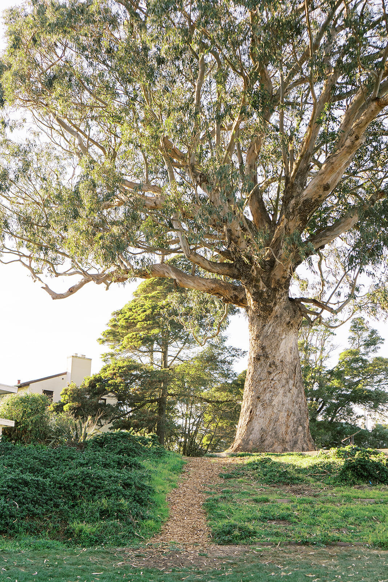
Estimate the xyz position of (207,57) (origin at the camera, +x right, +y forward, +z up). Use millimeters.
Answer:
(336, 11703, 5994)

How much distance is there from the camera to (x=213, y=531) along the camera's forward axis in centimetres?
591

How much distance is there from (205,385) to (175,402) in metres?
1.85

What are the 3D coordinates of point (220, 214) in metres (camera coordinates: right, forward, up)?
(0.70, 12.09, 2.04)

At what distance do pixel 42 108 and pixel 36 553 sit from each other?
14483 mm

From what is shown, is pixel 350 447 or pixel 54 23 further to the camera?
pixel 54 23

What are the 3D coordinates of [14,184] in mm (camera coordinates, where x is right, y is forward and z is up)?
(-6122, 15516, 3618)

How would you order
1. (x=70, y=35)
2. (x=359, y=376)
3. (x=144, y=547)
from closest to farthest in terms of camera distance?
(x=144, y=547), (x=70, y=35), (x=359, y=376)

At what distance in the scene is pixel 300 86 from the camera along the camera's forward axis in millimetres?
13555

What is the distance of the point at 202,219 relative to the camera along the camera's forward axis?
37.7ft

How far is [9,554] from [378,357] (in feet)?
74.8

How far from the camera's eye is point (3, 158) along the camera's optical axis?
51.4 feet

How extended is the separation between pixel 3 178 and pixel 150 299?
10.1 metres

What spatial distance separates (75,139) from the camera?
51.2 feet

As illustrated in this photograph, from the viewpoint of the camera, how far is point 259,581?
4109 mm

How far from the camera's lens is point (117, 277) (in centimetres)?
1344

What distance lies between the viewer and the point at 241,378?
924 inches

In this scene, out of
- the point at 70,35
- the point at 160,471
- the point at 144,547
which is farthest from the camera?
the point at 70,35

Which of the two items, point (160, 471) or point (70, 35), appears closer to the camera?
point (160, 471)

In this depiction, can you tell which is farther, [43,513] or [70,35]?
[70,35]

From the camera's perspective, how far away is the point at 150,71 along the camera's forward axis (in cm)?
1167

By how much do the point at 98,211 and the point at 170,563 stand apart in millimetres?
9625

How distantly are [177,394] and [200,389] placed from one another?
1382 millimetres
